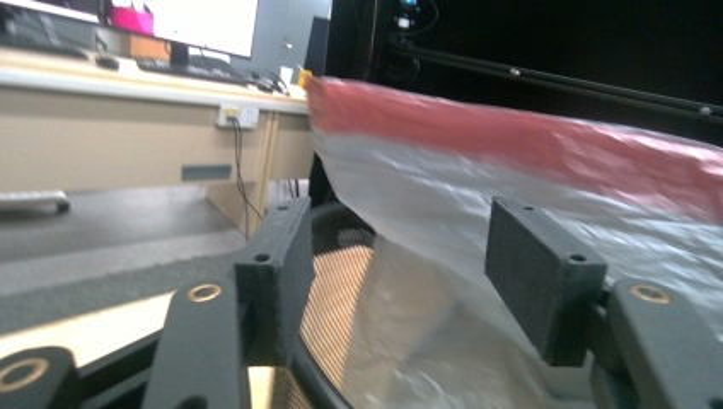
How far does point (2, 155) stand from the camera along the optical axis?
1.11m

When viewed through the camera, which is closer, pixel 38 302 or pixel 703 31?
pixel 703 31

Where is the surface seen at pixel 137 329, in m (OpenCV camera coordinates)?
(-0.276, 0.154, 0.450)

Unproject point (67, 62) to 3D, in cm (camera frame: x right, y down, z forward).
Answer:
(-98.2, -47.3, 122.0)

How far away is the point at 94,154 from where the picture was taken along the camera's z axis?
126.3 cm

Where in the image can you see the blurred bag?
[514, 154]

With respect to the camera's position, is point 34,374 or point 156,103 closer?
point 34,374

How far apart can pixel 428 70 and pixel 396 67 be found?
0.474 ft

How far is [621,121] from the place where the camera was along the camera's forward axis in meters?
1.01

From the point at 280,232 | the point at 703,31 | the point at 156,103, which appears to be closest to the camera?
the point at 280,232

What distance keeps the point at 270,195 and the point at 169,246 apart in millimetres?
687

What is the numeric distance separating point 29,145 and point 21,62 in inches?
9.66

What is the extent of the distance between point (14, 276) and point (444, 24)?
1.77m

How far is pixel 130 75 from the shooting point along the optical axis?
1.29 metres

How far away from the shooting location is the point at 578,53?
1072 mm

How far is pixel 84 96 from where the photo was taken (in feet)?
3.85

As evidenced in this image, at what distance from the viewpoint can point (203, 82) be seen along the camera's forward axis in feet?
5.02

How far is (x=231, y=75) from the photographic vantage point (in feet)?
5.68
